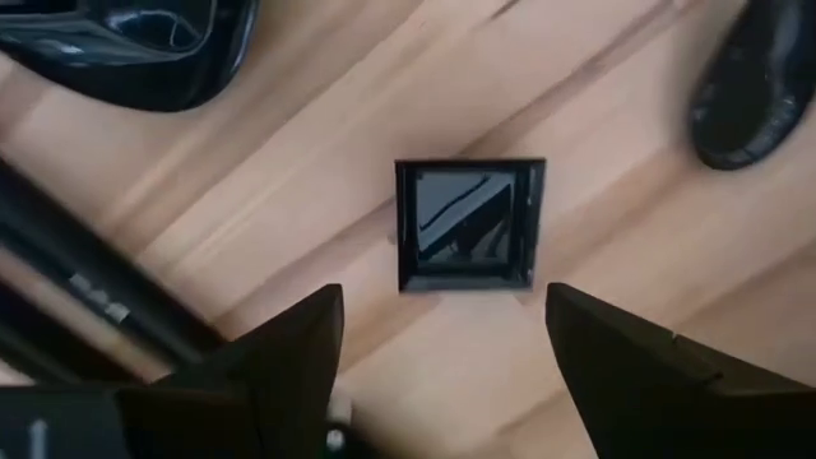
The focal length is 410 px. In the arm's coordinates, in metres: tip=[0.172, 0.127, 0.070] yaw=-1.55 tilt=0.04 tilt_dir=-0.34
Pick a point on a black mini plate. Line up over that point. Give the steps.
Black mini plate: pixel (468, 202)
Spot straight below the gripper: (432, 222)
Offset right in the picture ~ 0.016 m
Offset up in the picture ~ 0.010 m
Picture right, in the arm's axes = (cos(yaw), sin(yaw)) = (cos(-1.55), sin(-1.55)) = (0.021, -1.000)
Picture up, in the arm's axes = (-sin(yaw), cos(yaw)) = (1.000, 0.021)
Move = offset right * picture right + offset up * picture up = 0.016 * (0.021, -1.000) + 0.010 * (1.000, 0.021) = (0.010, -0.016) m
New position = tip + move = (0.172, 0.127) + (0.010, -0.016) = (0.182, 0.111) m
Distance to move = sqrt(0.010**2 + (-0.016)**2) = 0.019 m
Lined up to begin with (within 0.02 m)? 0.019 < 0.02, so yes
